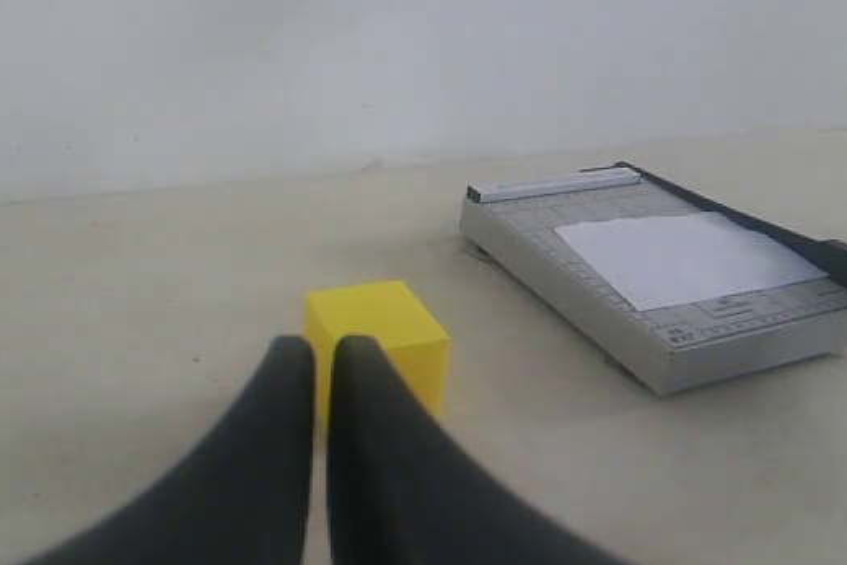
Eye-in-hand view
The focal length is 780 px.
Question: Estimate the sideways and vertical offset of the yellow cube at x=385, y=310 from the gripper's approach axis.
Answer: The sideways and vertical offset from the gripper's axis to the yellow cube at x=385, y=310 is 37 mm to the right and 131 mm down.

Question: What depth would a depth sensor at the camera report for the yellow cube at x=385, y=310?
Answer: Seen from the camera, the yellow cube at x=385, y=310 lies at a depth of 428 mm.

